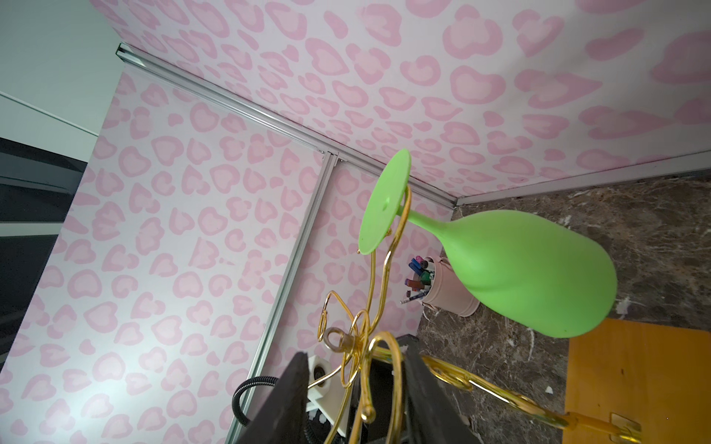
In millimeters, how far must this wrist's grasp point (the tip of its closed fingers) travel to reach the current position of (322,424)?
296

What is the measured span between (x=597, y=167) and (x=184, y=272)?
894 mm

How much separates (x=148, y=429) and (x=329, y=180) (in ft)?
2.502

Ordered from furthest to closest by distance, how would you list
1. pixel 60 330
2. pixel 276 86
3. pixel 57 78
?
pixel 57 78 > pixel 60 330 > pixel 276 86

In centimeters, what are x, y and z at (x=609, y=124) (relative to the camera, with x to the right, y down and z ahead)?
(32.4, -11.6, 31.4)

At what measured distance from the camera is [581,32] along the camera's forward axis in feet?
0.765

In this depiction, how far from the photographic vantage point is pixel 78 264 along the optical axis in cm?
60.8

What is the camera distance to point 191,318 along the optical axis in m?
0.657

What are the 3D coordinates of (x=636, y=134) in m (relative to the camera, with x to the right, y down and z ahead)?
(0.357, -0.104, 0.312)

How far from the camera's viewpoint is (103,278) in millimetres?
619

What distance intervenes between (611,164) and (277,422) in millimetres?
532

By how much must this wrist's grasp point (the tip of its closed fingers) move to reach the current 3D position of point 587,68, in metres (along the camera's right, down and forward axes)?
(0.246, -0.202, 0.166)

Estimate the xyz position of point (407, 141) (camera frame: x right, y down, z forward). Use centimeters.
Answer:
(12.0, -16.8, 54.8)

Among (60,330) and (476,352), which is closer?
(476,352)

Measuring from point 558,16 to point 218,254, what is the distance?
0.751 metres

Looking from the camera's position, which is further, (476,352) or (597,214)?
(476,352)

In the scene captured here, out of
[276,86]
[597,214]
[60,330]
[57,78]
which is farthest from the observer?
[57,78]

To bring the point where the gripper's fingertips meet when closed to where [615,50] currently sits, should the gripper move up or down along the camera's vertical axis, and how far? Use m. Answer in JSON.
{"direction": "up", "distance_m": 0.204}

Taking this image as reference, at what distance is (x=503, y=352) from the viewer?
17.03 inches

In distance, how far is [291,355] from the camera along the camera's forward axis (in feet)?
2.327

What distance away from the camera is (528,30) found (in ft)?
0.818

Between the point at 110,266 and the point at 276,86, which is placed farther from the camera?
the point at 110,266

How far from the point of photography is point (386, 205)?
19.2 cm

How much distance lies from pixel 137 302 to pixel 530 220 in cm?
83.8

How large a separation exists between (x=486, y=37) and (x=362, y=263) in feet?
1.883

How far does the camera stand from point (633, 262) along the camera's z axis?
1.014 feet

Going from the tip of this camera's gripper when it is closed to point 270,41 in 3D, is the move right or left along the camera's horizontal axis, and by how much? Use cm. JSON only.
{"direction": "left", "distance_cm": 13.8}
